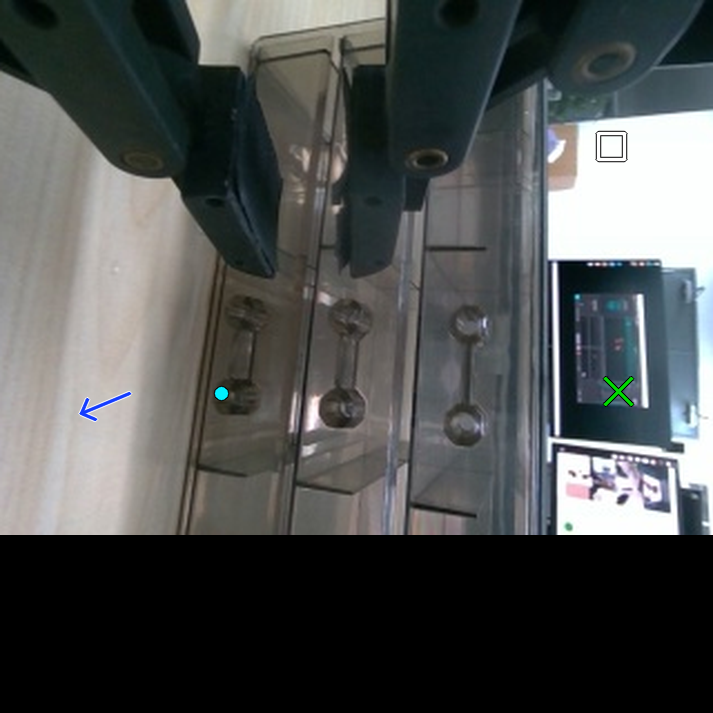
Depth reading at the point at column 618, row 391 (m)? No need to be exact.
1.58
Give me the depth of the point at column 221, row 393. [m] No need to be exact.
0.15
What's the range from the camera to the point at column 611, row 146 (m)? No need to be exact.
3.40
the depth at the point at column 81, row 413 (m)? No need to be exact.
0.12
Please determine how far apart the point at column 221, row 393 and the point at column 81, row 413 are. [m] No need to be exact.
0.04
